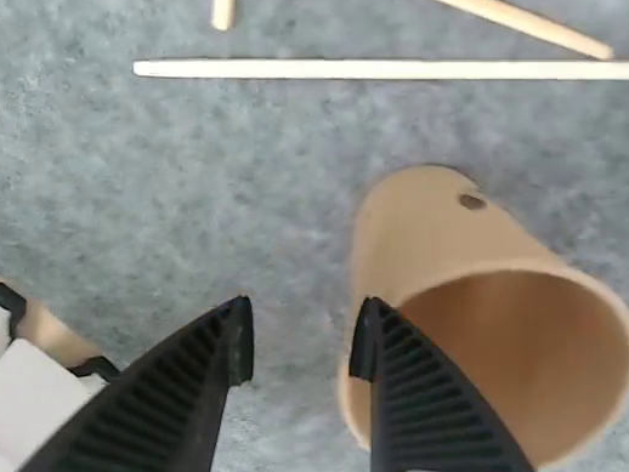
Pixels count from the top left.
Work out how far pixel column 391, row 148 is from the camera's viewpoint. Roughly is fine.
0.21 metres

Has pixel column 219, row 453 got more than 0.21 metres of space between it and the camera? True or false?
true

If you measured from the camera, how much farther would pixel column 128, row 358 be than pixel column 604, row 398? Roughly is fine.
0.09 metres

